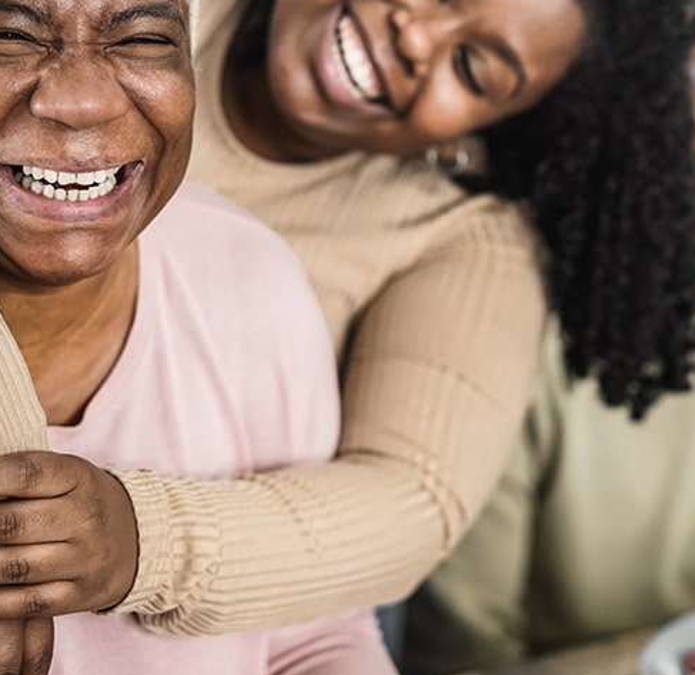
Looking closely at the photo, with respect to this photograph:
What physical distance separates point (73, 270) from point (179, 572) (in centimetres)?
23

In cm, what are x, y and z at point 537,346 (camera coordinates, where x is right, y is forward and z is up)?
(19, 140, -1)

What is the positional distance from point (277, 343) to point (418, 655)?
80 cm

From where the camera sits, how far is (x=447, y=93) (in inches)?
50.1

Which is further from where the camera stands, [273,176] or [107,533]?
[273,176]

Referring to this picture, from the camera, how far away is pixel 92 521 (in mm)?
849

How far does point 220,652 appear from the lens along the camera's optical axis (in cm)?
107

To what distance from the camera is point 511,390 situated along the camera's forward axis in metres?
1.34

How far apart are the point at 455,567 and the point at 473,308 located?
0.48 metres

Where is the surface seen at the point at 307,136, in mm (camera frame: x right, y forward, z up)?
(-37, 1309, 185)

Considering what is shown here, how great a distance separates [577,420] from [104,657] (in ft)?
2.56

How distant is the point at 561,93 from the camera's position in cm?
137

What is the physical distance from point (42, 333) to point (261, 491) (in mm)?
210

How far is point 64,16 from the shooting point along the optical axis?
2.61ft

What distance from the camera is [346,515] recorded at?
1107 millimetres

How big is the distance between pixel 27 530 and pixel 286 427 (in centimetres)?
34

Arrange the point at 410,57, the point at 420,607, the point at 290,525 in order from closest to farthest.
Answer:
the point at 290,525
the point at 410,57
the point at 420,607

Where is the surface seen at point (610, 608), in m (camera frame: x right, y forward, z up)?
(0.31, 1.71, -0.32)

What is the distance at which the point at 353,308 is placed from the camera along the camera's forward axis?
1383 mm

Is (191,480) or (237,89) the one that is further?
(237,89)

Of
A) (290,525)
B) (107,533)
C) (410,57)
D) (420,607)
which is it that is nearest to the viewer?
(107,533)

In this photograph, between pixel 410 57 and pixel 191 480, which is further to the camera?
pixel 410 57

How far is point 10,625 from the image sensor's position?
0.84 meters
